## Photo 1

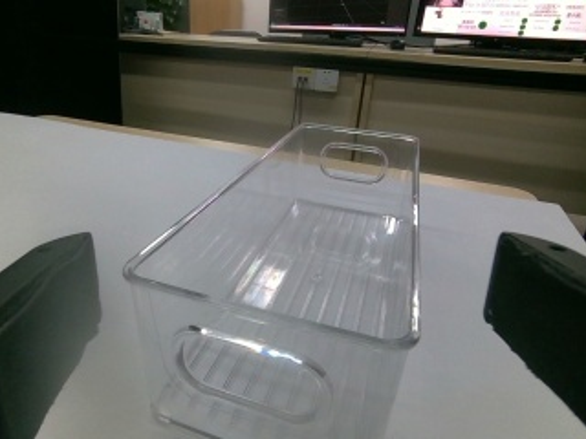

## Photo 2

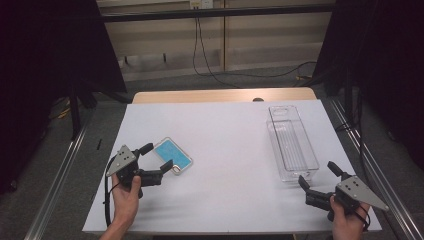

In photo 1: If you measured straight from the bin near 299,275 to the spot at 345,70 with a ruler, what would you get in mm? 1297 mm
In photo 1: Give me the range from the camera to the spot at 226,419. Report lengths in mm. 161 mm
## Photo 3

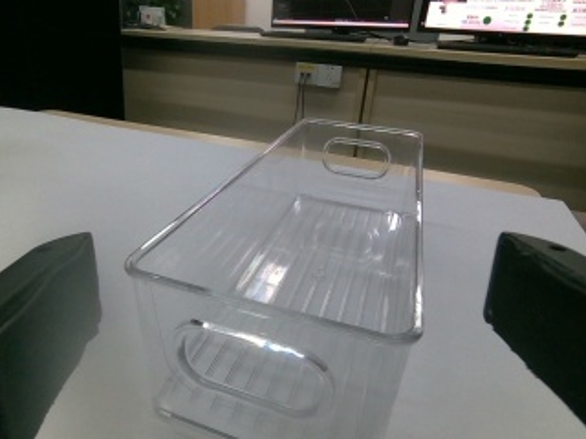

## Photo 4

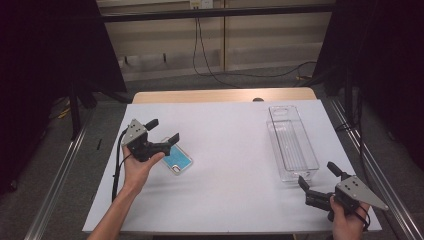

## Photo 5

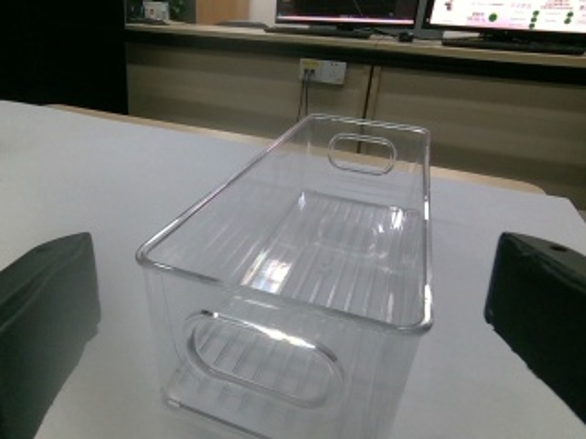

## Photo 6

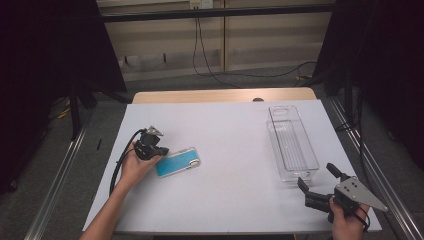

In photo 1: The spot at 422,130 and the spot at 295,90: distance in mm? 493 mm
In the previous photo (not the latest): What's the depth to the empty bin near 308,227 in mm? 317 mm
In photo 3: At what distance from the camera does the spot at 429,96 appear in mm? 1455 mm
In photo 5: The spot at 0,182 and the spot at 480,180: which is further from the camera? the spot at 480,180
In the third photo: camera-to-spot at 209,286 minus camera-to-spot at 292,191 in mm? -137 mm
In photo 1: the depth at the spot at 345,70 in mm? 1425 mm
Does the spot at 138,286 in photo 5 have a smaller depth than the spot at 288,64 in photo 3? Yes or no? yes
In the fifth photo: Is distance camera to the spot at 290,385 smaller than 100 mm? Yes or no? no
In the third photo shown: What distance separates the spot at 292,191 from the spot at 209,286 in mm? 156 mm
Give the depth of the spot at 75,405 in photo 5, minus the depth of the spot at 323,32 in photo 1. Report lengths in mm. -1616 mm
